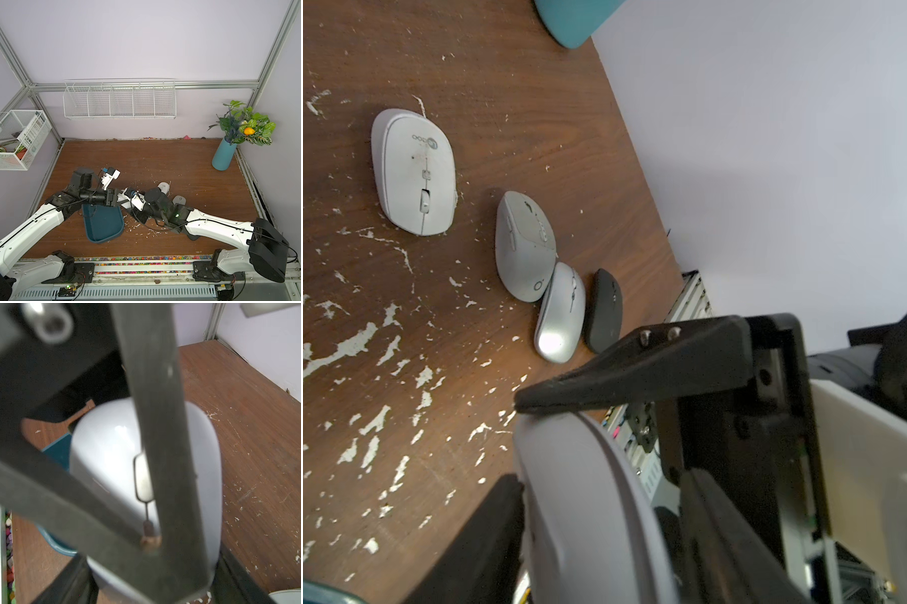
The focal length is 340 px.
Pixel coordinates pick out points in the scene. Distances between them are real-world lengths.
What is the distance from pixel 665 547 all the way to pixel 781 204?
0.67 m

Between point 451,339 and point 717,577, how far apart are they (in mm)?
266

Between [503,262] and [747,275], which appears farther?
[747,275]

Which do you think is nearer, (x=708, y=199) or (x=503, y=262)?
(x=503, y=262)

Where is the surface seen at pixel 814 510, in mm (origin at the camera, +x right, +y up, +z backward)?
(70, -65, -116)

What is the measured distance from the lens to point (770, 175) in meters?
0.61

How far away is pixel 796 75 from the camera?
0.53 meters

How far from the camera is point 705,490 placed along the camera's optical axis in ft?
0.25

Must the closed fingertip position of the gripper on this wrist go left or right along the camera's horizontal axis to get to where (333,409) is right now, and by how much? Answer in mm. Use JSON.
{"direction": "left", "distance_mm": 169}

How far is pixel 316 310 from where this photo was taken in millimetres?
212

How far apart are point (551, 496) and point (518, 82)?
0.45 metres

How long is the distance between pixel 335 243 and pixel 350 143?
7.6cm

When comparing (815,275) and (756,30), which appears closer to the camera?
(756,30)

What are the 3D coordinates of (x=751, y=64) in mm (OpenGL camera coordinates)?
(232, 354, -542)

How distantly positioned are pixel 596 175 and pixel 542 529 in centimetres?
49.0

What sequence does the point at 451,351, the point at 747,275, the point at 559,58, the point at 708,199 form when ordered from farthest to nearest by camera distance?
the point at 747,275, the point at 708,199, the point at 559,58, the point at 451,351

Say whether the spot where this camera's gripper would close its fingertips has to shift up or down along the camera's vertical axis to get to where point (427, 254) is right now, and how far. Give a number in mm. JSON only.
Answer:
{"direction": "up", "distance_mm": 87}

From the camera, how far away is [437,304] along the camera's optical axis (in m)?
0.28

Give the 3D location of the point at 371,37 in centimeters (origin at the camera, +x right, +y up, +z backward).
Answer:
(-19.4, 20.5, -27.2)

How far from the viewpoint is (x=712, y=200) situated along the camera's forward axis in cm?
66.2

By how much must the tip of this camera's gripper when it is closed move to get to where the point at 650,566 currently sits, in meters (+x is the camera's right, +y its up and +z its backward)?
(0.012, -0.002, 0.025)

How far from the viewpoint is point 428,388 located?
0.26 m

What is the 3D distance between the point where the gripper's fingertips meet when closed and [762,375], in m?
0.07

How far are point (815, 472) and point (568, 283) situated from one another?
0.30 meters

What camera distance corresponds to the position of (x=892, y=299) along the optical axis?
65.4cm

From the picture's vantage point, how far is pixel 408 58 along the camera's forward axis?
0.30m

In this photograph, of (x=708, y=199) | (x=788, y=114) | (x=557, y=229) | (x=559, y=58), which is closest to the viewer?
(x=557, y=229)
